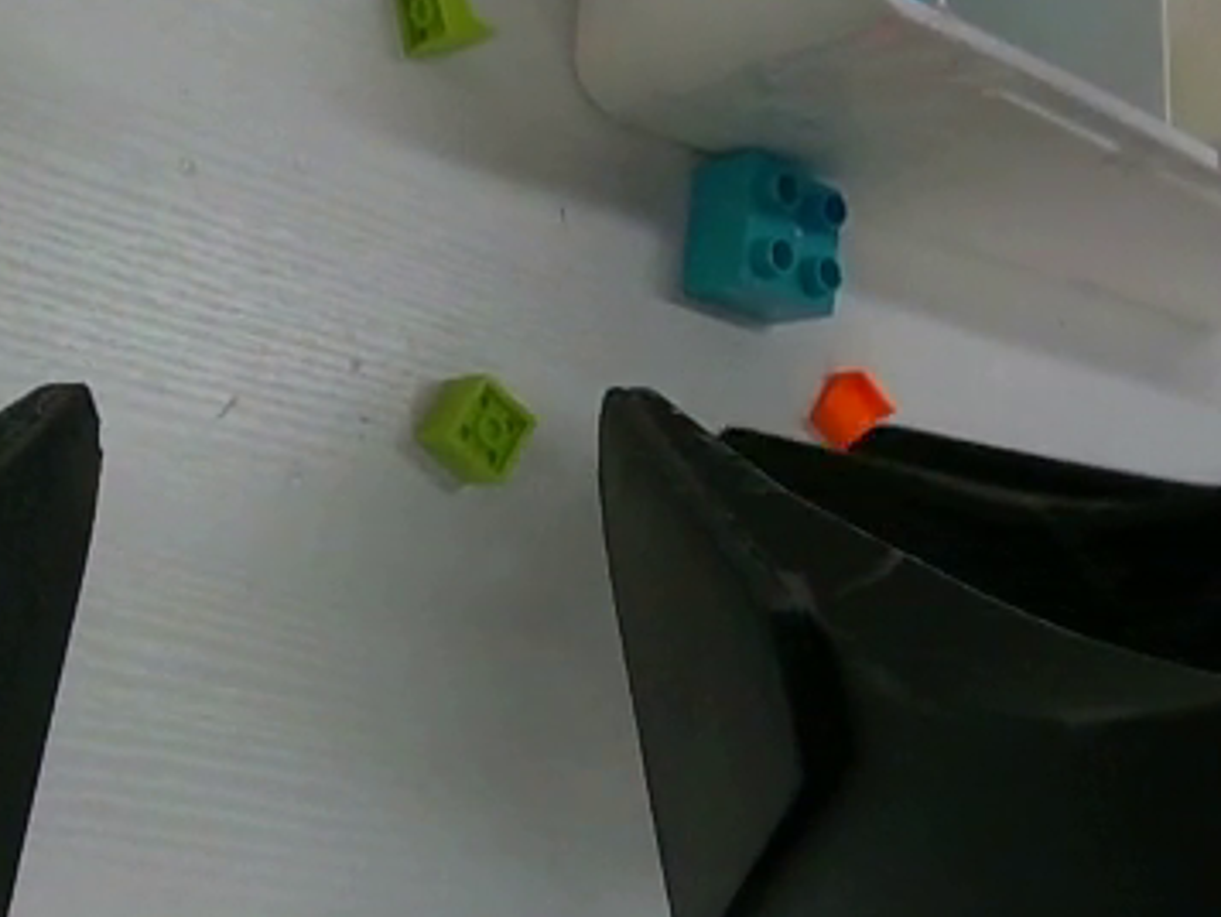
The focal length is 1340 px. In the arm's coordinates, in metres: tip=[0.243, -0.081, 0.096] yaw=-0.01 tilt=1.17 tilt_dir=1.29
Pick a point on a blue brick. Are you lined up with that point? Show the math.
Blue brick: at (764, 234)
Going straight down, the gripper lands at: (84, 464)
Gap right in the image ~ 0.149 m
Gap up in the image ~ 0.054 m
Image right, in the arm's axes = (cos(yaw), sin(yaw)) = (cos(-0.01), sin(-0.01)) = (1.000, -0.010)
Image up, in the arm's axes = (-sin(yaw), cos(yaw)) = (0.010, 1.000)
Move = gap right * image right + gap up * image up = 0.149 * (1.000, -0.010) + 0.054 * (0.010, 1.000) = (0.150, 0.053) m
Target = tip + move = (0.243, -0.081) + (0.150, 0.053) = (0.393, -0.028) m
Length of the move = sqrt(0.150**2 + 0.053**2) = 0.159 m
Lined up (within 0.02 m)? 0.159 >= 0.02, so no
